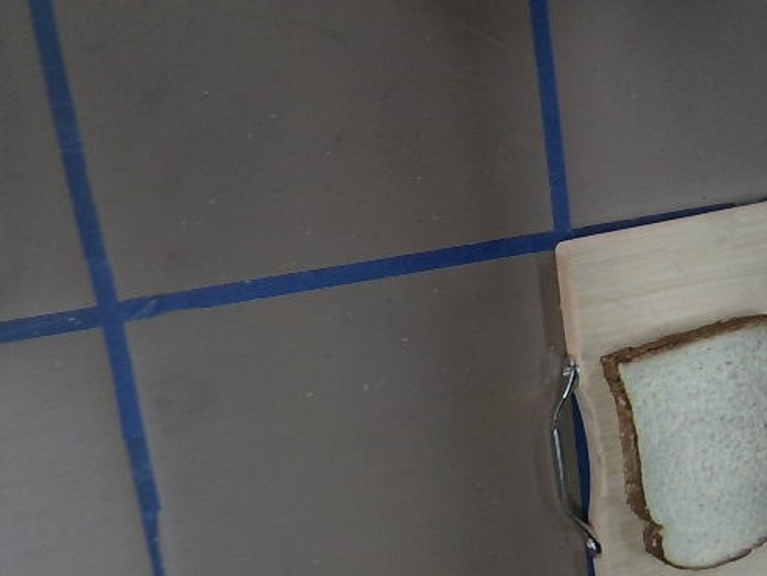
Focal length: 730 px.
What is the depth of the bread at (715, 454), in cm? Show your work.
Real size ~ 13.8 cm
Endpoints: (692, 331), (735, 560)
Size in pixels = sqrt((735 - 692)**2 + (560 - 331)**2) = 233 px
Depth = focal length * real size / size in pixels = 730 * 13.8 / 233 = 43.2 cm
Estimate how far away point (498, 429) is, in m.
0.403
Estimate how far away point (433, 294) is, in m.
0.382
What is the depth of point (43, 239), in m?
0.339
